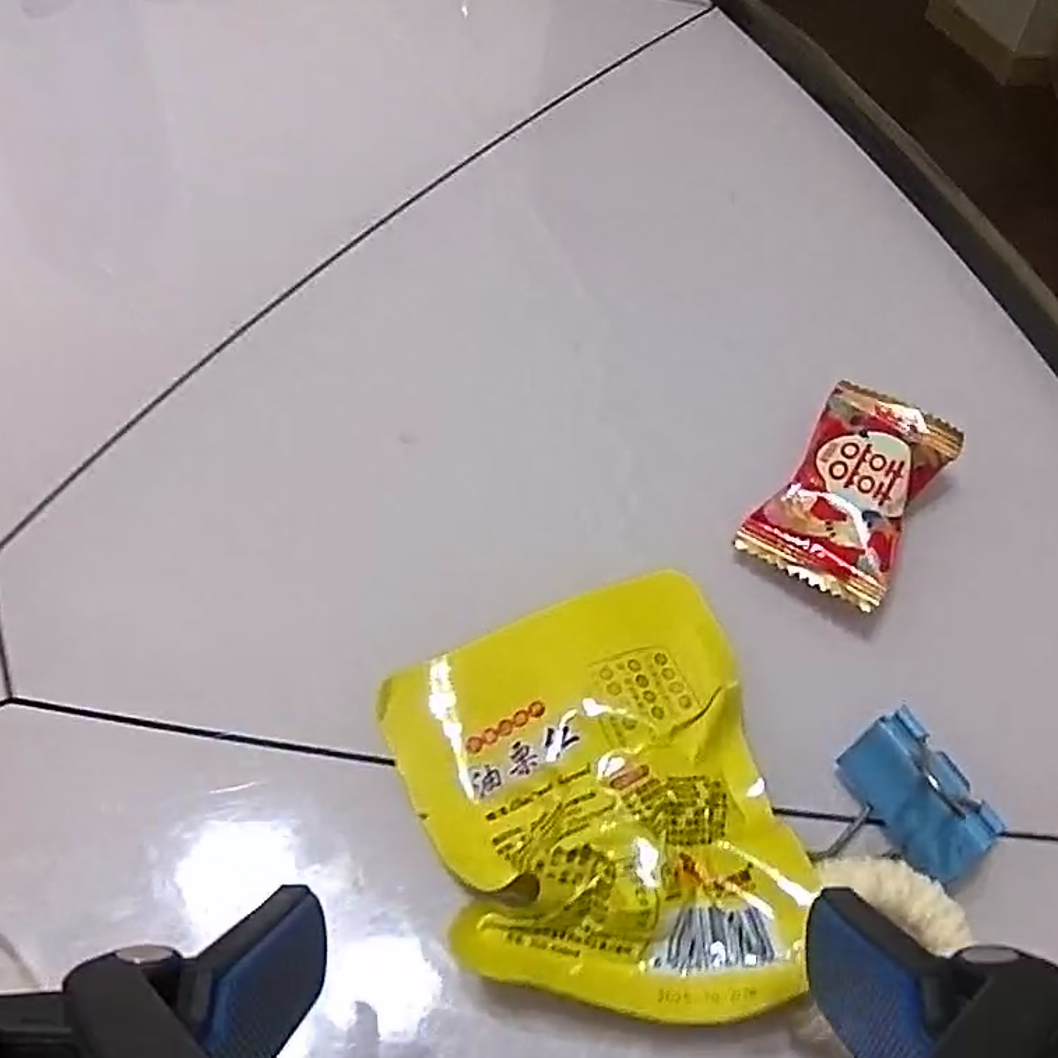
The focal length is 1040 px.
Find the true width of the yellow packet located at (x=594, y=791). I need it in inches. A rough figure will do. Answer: Looks like 3 in.
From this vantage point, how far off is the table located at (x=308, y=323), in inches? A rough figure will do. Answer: Depth: 12 in.
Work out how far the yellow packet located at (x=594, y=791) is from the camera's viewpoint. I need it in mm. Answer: The depth is 222 mm.
